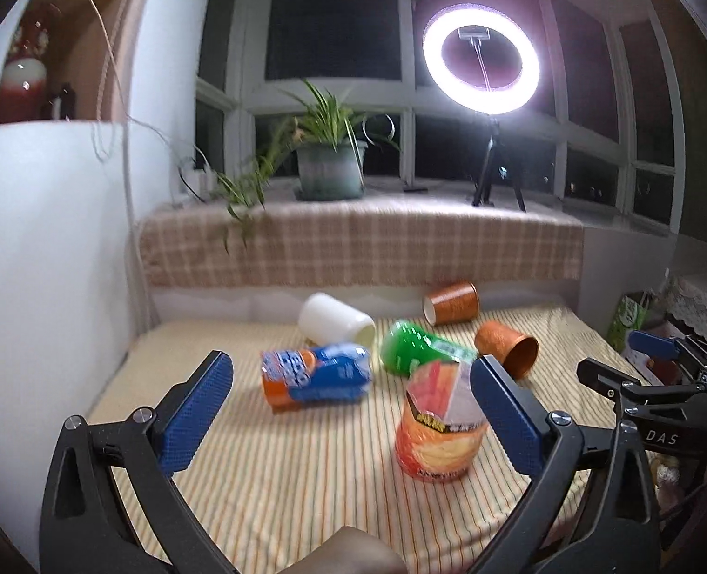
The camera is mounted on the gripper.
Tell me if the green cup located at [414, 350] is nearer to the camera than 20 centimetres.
no
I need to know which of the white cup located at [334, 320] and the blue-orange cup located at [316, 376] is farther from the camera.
white cup
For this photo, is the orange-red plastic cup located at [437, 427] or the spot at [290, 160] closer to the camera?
orange-red plastic cup located at [437, 427]
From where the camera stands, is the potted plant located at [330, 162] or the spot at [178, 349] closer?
spot at [178, 349]
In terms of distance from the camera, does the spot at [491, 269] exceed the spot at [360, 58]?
no
